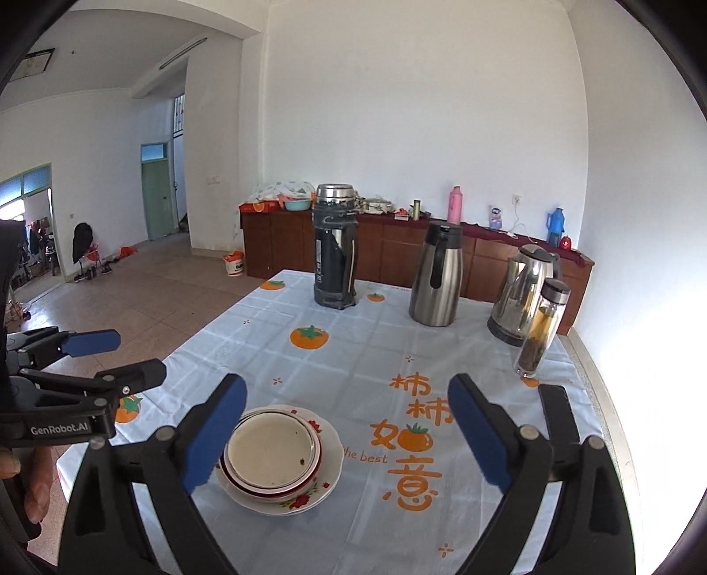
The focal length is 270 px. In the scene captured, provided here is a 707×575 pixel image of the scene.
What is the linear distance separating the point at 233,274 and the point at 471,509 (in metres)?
3.36

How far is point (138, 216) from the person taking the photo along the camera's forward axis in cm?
446.9

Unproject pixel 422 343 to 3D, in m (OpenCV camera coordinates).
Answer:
(0.182, 0.097, 0.619)

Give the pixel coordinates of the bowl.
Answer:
(272,451)

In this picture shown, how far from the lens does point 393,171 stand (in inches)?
97.76

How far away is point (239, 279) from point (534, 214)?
333.1 centimetres

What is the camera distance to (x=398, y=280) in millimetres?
2495

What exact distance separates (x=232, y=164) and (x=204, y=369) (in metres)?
3.41

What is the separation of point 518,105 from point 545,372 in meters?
2.69

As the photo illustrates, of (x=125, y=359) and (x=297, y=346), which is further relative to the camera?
(x=125, y=359)

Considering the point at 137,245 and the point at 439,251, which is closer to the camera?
the point at 439,251

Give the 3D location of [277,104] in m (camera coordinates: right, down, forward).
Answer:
(-0.821, -2.391, 2.543)

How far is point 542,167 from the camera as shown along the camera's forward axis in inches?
73.45

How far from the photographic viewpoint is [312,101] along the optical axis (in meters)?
2.42

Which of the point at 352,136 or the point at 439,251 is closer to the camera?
the point at 439,251

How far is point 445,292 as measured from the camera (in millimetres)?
642

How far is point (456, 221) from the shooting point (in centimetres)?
230.8

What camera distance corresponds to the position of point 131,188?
403.6cm
